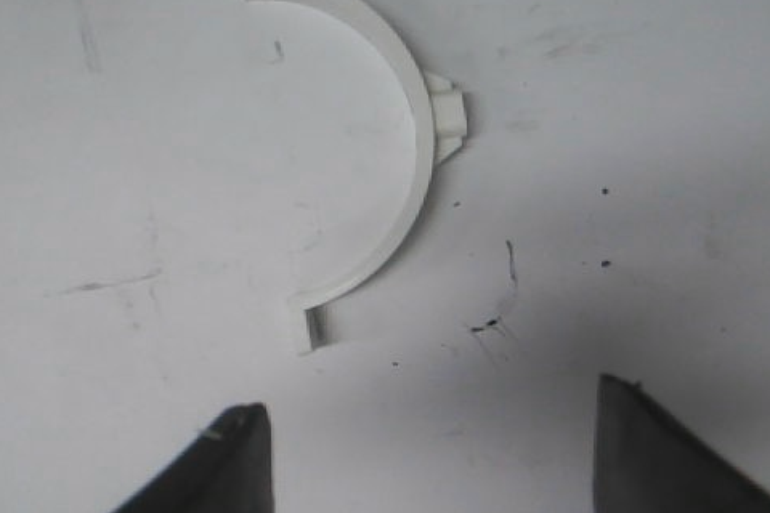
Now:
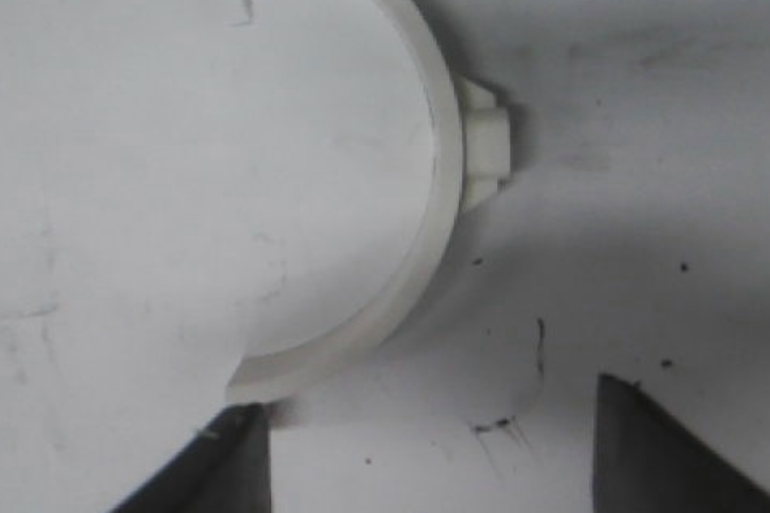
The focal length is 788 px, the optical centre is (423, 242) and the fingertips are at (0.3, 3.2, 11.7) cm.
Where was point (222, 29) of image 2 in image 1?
[260, 67]
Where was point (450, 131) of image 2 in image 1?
[423, 112]
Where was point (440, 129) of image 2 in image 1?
[417, 113]
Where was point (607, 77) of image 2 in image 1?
[527, 66]
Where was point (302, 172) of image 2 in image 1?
[324, 156]
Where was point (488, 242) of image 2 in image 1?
[462, 189]
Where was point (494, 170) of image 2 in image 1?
[456, 128]
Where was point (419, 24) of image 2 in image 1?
[395, 42]
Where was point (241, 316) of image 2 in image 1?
[291, 263]
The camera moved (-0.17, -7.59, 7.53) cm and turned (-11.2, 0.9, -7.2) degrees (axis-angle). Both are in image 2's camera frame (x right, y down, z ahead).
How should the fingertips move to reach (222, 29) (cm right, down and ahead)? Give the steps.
Match in image 1: (260, 67)
Lens distortion: small
Corrected for the turn = (260, 67) rotated by (11.2, -0.9, 7.2) degrees = (270, -127)
Parallax in y = -127 − 29 = -156 px
Pixels from centre = -127 − 242 = -369 px
Depth = (focal length × move down − pixels from centre × move ahead) / parallax = (788 × (-7.59) − (-369) × 7.53) / (-156) = (-5980.92 − (-2778.57)) / (-156) = -3202.35 / (-156) = 20.5 cm
Right of the camera = (x − centre x) × depth / focal length = (222 − 423) × 20.5 / 788 = -5.2 cm
Down from the camera = (y − centre y) × depth / focal length = (29 − 242) × 20.5 / 788 = -5.5 cm
From the fingertips = (right, down, depth) − fingertips = (-5.2, -5.5, 20.5) − (0.3, 3.2, 11.7) = (-5.5, -8.7, 8.8) cm
Would the fingertips close on that exact spot? no
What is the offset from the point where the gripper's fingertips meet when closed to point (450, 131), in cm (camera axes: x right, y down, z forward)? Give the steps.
Match in image 1: (423, 112)
Lens distortion: small
Corrected for the turn = (423, 112) rotated by (11.2, -0.9, 7.2) degrees = (437, -53)
Parallax in y = -53 − 131 = -184 px
Pixels from centre = -53 − 242 = -295 px
Depth = (focal length × move down − pixels from centre × move ahead) / parallax = (788 × (-7.59) − (-295) × 7.53) / (-184) = (-5980.92 − (-2221.35)) / (-184) = -3759.57 / (-184) = 20.4 cm
Right of the camera = (x − centre x) × depth / focal length = (450 − 423) × 20.4 / 788 = 0.7 cm
Down from the camera = (y − centre y) × depth / focal length = (131 − 242) × 20.4 / 788 = -2.9 cm
From the fingertips = (right, down, depth) − fingertips = (0.7, -2.9, 20.4) − (0.3, 3.2, 11.7) = (0.4, -6.1, 8.7) cm
Would the fingertips close on that exact spot? no
